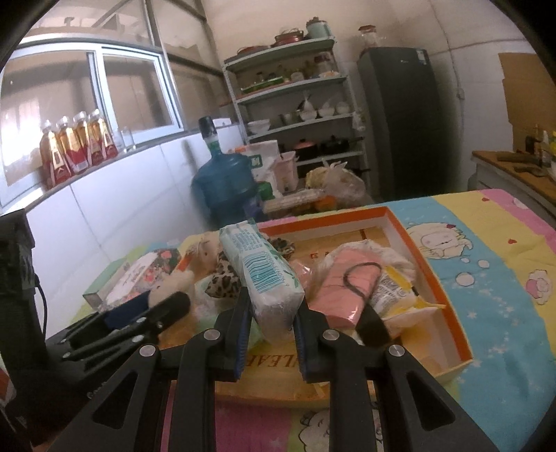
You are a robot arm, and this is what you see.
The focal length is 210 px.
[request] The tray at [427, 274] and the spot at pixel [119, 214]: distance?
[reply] about 69.8 cm
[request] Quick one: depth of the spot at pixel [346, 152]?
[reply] about 165.3 cm
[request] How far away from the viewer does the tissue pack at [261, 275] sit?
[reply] about 11.2 cm
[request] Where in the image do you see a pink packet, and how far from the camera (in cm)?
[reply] [344, 292], 14.2 cm
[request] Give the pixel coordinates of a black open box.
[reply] not in frame
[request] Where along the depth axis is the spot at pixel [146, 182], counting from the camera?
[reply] about 63.5 cm
